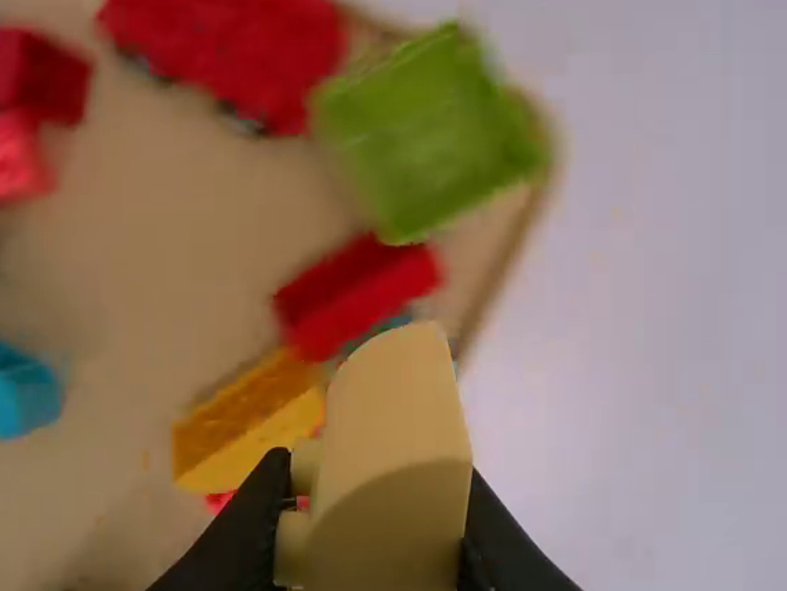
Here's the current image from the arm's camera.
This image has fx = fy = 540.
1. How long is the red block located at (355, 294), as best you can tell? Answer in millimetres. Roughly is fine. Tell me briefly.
Around 62 mm, longest side.
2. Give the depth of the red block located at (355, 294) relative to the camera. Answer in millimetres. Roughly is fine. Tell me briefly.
Around 197 mm.
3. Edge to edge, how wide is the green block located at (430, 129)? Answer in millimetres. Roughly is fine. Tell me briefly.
Maybe 66 mm.
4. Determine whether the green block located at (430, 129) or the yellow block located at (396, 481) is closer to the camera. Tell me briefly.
Looks like the yellow block.
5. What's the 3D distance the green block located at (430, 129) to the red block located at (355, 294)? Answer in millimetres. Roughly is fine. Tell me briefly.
Somewhere around 68 mm.
